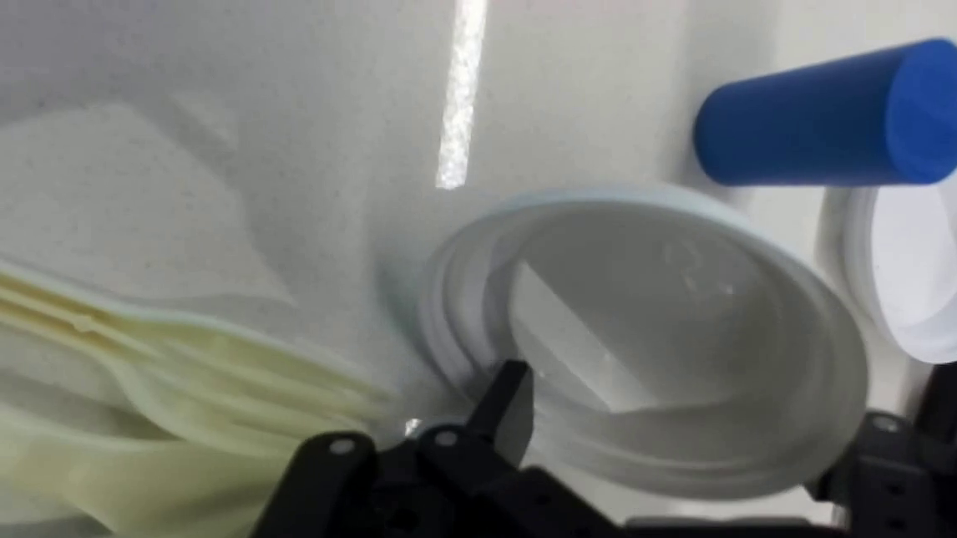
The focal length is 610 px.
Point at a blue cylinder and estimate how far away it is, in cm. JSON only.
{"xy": [860, 119], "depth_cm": 12.7}
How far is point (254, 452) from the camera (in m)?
0.134
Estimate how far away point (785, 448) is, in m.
0.143
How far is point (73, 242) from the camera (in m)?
0.122
